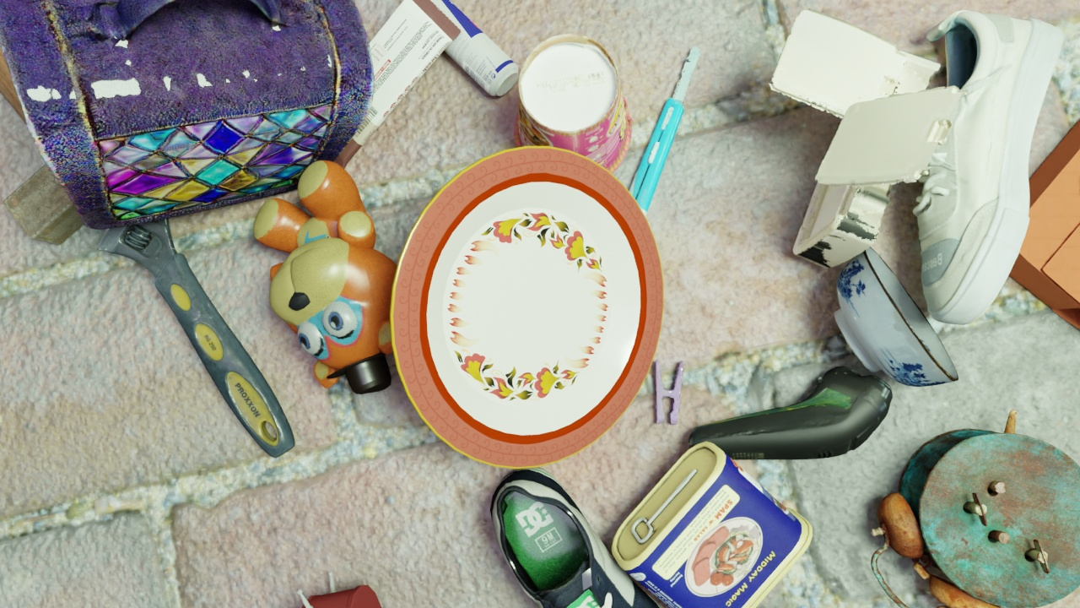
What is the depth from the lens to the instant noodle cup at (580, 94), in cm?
58.2
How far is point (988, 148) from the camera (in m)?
0.53
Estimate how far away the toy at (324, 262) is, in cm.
59.4
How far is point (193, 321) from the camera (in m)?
0.61
